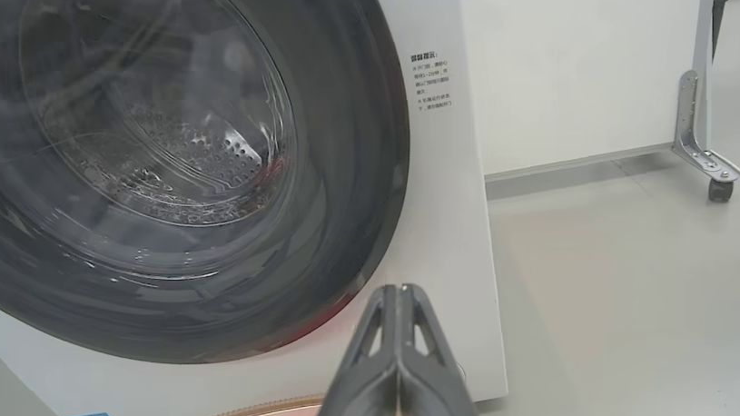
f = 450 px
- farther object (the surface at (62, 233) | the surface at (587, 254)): The surface at (587, 254)
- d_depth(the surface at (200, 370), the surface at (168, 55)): 9 cm
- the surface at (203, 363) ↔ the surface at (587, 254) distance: 71 cm
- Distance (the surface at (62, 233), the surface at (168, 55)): 21 cm
